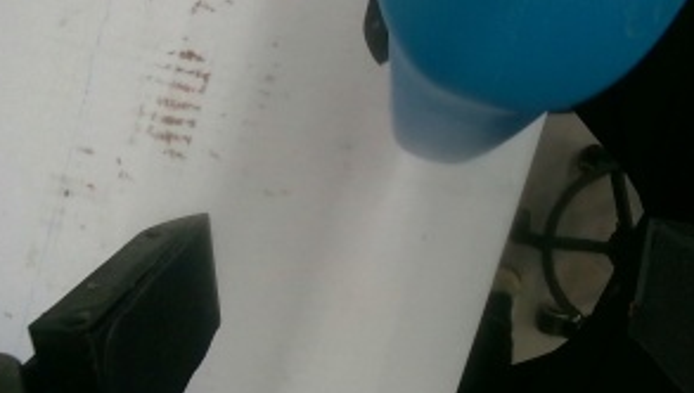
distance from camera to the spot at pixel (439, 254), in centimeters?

34.8 centimeters

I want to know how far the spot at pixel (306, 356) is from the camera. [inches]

13.9 inches

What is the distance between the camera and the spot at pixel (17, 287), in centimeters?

35.9 centimeters

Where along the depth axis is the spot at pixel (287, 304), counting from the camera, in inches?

13.9 inches

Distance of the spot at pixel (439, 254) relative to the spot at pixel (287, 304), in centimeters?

10.9 centimeters

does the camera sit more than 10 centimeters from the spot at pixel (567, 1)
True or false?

false

